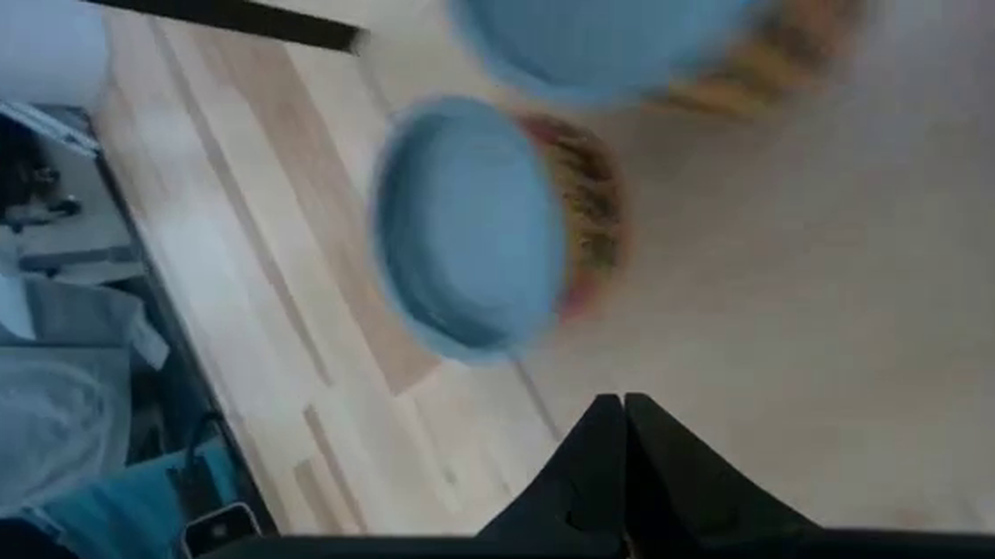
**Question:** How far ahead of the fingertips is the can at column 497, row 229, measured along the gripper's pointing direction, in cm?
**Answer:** 4.3 centimeters

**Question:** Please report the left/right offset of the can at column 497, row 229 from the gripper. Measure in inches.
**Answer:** 1.0 inches to the left

